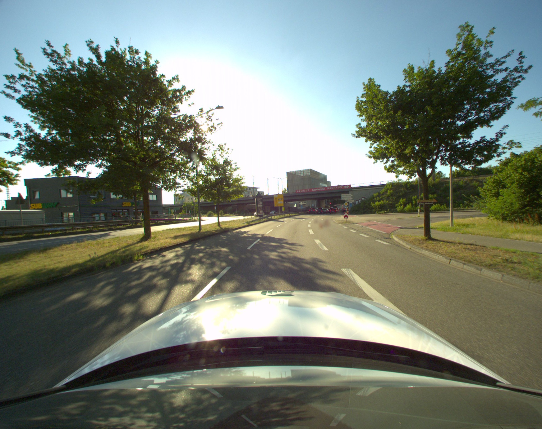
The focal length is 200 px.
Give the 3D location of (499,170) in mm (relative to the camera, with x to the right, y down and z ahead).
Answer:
(18395, -3440, 16584)

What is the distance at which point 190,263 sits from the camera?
632 cm

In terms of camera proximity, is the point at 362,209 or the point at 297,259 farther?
the point at 362,209

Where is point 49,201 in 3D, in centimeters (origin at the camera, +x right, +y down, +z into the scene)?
(-3073, -154, 2762)

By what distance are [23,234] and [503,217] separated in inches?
1336

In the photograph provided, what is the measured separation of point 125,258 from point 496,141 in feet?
40.5

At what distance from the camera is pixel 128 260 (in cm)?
634

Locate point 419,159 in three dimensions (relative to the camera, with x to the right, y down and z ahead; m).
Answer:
(6.14, -2.25, 8.58)

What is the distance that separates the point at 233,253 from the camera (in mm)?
7798

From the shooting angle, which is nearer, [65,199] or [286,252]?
[286,252]

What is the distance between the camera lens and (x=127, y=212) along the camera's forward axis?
35.6m

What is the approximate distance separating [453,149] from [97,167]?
50.5 feet

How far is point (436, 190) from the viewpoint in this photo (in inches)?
1662

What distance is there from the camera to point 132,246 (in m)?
8.37

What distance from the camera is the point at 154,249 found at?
7770 mm

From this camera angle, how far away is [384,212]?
41075 mm

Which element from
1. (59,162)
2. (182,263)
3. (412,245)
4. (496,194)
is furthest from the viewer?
(496,194)

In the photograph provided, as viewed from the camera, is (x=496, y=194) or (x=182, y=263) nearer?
(x=182, y=263)

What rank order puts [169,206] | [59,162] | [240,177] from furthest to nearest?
[169,206], [240,177], [59,162]

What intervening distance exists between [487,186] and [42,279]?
25471 millimetres

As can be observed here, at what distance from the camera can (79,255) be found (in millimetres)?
7102

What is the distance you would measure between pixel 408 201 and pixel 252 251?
148ft

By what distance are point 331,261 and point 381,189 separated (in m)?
53.2
